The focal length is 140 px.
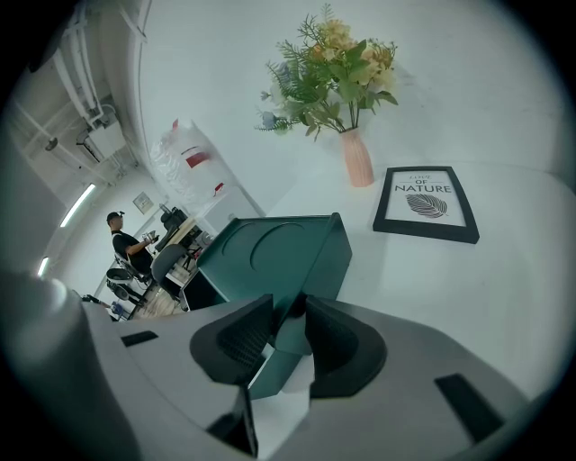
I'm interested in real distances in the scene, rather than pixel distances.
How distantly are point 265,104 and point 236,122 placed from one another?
28.6 cm

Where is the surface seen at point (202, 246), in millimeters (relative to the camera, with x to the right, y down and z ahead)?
(-1875, 395, 2677)

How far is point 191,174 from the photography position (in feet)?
2.017

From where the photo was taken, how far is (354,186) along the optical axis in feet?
1.007

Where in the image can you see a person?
(127,243)

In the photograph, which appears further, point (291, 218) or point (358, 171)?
point (358, 171)

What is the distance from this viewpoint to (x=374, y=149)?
0.965 feet

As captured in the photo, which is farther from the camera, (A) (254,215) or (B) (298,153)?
(A) (254,215)

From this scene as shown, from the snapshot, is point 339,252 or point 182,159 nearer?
point 339,252

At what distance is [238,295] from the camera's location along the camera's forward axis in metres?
0.144

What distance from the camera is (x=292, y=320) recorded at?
10.2 cm

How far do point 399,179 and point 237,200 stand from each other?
778mm

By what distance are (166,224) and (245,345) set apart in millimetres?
3342

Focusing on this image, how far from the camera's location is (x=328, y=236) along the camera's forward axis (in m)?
0.130

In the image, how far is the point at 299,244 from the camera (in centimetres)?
15.3

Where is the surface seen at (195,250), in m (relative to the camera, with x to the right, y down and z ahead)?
(-2.148, 0.522, 2.769)

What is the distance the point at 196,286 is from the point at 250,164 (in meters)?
0.564

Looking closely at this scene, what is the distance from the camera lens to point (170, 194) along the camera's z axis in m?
2.795
